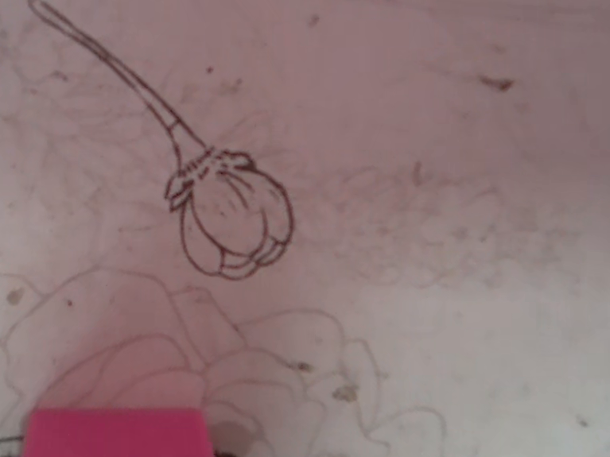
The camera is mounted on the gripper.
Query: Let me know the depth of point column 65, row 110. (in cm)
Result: I'd say 7.6 cm.
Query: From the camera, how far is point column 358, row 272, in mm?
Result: 102 mm.
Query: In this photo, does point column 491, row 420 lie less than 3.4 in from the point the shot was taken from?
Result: no
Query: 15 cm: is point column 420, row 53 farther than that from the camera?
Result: no
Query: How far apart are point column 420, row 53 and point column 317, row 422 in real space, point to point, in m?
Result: Close to 0.063 m.
